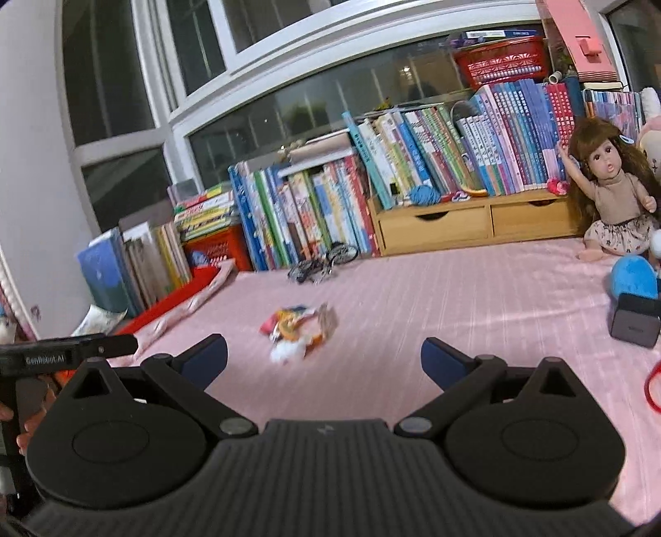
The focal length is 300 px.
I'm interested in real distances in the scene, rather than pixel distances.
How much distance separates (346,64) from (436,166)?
0.44 m

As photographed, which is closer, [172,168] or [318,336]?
[318,336]

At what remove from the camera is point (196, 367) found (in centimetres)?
9.4

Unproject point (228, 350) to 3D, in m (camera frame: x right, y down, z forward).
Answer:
(-0.160, 0.142, 0.471)

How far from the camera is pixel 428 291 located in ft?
1.53

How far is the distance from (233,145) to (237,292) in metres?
0.65

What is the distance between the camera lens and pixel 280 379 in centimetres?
37.1

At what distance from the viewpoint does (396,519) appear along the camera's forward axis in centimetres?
3.2

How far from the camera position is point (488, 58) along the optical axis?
0.47 m

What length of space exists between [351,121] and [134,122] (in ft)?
2.73

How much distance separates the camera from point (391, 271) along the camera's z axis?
58.4 cm

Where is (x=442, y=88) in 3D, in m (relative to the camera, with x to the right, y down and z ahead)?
(0.330, -0.499, 0.733)

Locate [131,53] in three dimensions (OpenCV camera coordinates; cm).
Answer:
(-80.0, -86.0, 84.9)

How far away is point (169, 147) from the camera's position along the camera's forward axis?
1.03 metres

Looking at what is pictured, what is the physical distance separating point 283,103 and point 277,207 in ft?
1.39

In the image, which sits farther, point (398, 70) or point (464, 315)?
point (398, 70)

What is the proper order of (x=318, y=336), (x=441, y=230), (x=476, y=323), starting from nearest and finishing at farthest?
(x=476, y=323) → (x=318, y=336) → (x=441, y=230)

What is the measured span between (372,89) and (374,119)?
25.8 centimetres

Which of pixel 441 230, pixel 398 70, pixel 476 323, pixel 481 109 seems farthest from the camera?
pixel 398 70

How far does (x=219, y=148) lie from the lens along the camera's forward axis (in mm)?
1098

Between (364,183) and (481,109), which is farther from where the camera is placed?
(364,183)

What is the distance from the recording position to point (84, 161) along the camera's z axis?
2.335ft

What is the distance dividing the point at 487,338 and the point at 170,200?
109.4cm
